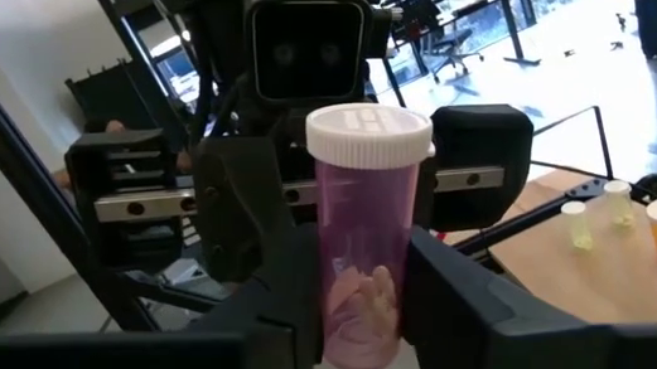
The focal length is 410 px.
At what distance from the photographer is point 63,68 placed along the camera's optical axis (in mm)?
4305

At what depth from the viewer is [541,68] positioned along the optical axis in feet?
12.898

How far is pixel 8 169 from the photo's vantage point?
48.1 cm

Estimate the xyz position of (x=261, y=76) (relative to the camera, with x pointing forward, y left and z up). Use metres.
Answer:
(0.169, 0.027, 0.045)

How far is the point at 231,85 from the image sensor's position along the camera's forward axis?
0.213 meters

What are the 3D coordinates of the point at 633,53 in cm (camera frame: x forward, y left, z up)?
(329.8, -248.4, 106.7)

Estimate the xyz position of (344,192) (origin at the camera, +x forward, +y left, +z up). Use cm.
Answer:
(8.3, -0.3, -0.1)

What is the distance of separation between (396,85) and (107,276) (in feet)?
13.016

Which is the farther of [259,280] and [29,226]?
[29,226]

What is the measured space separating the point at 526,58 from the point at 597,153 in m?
2.140

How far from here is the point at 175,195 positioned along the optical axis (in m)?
0.161

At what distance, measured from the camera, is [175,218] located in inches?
6.83

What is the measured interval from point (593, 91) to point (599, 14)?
117.0cm

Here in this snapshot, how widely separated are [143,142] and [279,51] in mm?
65

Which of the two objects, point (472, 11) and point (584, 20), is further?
point (472, 11)

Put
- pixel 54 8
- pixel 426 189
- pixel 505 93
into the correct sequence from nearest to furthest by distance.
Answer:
1. pixel 426 189
2. pixel 505 93
3. pixel 54 8

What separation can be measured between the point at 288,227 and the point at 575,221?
0.542m

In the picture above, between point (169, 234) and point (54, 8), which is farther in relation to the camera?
point (54, 8)

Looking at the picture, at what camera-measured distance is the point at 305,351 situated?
77 mm

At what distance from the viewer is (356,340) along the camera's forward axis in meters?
0.096

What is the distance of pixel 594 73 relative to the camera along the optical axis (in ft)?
10.825

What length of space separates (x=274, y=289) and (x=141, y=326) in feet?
2.021

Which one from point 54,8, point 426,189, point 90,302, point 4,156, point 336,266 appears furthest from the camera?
point 54,8
